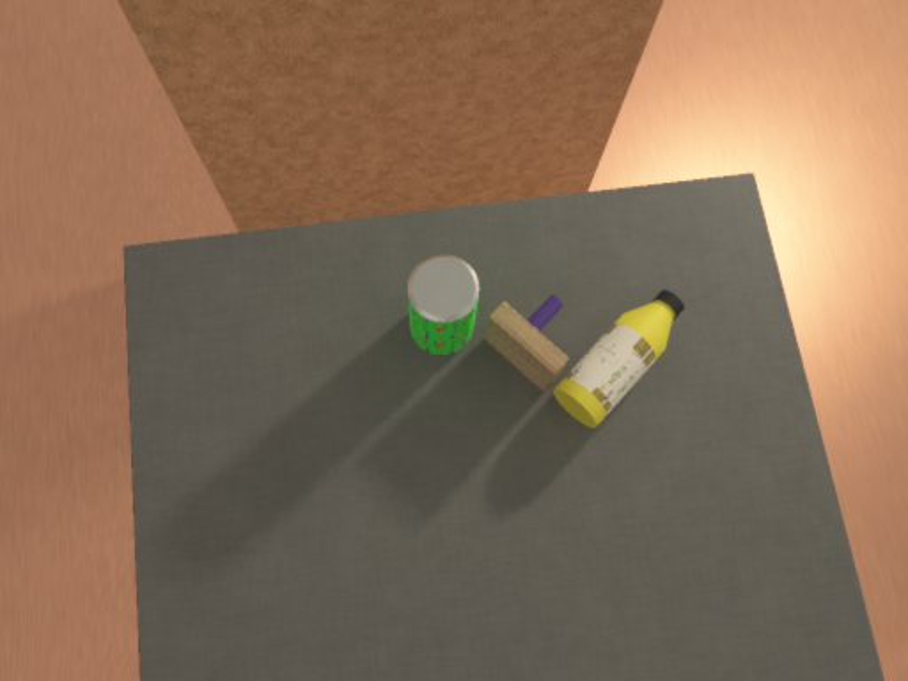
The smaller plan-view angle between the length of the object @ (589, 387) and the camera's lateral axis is 47 degrees.
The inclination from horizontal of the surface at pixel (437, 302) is 0 degrees.
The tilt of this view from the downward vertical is 16 degrees.
